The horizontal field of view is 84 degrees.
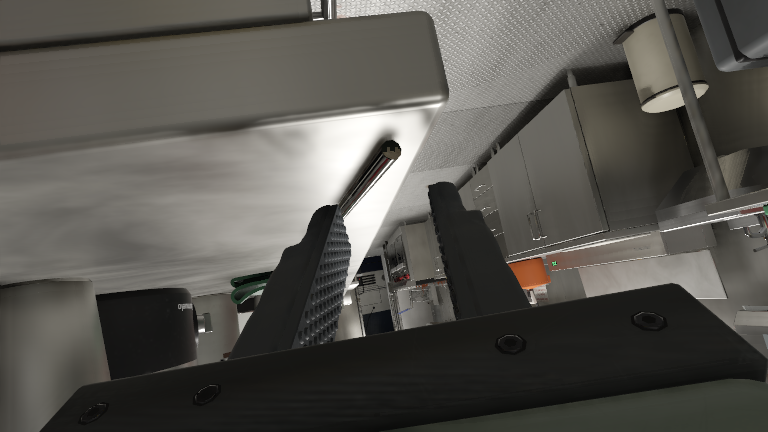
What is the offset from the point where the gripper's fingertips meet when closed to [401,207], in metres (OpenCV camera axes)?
(0.208, -0.103, 4.912)

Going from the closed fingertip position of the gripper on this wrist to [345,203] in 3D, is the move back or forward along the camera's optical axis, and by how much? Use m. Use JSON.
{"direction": "forward", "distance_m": 0.039}

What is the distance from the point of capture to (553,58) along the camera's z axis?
206.4cm

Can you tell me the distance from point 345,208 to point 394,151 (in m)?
0.08

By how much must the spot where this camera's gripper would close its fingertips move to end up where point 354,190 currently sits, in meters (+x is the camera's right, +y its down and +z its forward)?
(-0.016, -0.014, 0.017)

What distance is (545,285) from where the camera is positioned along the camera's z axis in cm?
387.9

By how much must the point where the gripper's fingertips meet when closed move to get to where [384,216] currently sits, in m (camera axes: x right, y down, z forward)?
(-0.002, -0.001, 0.132)

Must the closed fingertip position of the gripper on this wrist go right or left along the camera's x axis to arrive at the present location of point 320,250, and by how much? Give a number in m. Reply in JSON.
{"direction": "left", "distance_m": 0.023}

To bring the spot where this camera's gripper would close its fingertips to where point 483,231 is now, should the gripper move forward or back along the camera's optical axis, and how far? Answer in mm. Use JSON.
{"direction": "back", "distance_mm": 59}

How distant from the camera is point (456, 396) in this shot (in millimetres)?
59

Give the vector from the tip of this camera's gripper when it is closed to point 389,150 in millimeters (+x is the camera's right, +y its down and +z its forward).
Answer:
(0, -26, -28)

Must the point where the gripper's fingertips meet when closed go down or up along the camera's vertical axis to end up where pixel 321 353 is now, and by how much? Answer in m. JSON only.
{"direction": "down", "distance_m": 0.023}

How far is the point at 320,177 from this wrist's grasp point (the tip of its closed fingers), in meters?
0.04

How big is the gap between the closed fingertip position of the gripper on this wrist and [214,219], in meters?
0.10

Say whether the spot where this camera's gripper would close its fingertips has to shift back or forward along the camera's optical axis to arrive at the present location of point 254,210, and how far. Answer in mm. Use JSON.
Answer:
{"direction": "forward", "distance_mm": 41}

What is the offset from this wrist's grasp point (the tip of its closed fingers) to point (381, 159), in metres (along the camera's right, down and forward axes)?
(-0.003, -0.023, -0.026)

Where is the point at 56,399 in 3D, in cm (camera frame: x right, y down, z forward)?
(-22.7, 12.7, 29.5)

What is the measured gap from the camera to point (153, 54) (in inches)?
5.01
